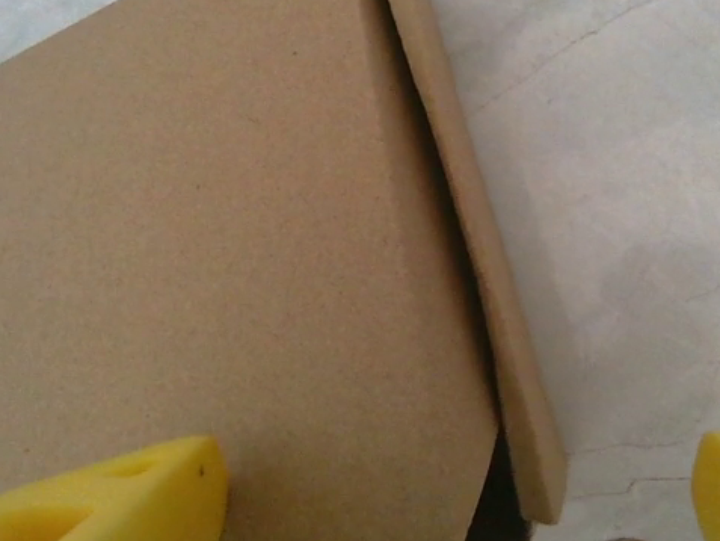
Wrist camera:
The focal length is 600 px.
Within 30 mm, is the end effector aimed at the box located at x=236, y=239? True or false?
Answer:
false
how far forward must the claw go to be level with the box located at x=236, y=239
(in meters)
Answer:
0.033 m
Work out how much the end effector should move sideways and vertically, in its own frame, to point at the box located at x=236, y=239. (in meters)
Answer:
left 0.042 m, then up 0.023 m
